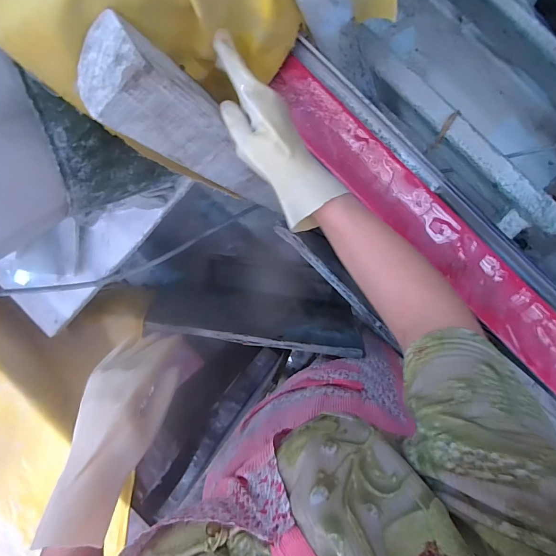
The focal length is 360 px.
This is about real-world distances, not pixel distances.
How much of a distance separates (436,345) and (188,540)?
0.221 meters

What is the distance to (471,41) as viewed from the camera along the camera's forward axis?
1058mm

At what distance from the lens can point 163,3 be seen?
32.5 centimetres

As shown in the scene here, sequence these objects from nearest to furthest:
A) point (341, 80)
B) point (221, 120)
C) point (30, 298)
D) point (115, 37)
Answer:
point (115, 37) < point (221, 120) < point (341, 80) < point (30, 298)

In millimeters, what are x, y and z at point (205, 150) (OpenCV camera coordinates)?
(-79, -142, 406)

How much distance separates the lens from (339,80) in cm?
44.1

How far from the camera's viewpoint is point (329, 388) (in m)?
0.482

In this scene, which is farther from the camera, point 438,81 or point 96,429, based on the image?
point 438,81

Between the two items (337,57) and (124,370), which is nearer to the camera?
(124,370)

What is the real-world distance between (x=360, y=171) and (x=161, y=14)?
26.1 centimetres

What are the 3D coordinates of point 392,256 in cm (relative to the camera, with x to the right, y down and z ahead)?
(10.6, -2.0, 32.6)

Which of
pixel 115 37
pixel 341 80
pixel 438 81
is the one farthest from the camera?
pixel 438 81

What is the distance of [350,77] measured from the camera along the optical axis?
52.4cm

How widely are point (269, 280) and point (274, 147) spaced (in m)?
0.920

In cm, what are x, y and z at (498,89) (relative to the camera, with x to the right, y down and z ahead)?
(67.9, -57.7, 106.6)

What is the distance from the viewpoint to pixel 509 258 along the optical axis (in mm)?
448

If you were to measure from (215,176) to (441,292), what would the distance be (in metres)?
0.299

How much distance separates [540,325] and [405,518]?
0.347m

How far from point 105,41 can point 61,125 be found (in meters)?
0.083

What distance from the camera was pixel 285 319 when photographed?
847mm

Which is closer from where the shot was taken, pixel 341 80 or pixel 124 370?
pixel 124 370

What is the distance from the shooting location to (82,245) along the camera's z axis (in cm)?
57.7

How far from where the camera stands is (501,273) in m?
0.422
